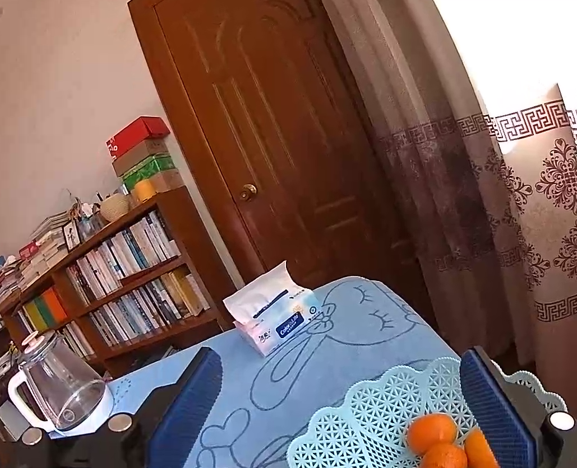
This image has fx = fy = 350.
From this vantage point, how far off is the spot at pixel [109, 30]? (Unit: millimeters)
It's 1352 mm away.
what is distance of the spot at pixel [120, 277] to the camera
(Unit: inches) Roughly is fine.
About 58 in.
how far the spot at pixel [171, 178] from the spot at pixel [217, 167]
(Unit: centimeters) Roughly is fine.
I get 21 cm.
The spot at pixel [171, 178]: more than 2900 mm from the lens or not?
No.
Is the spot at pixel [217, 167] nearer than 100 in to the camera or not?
Yes.
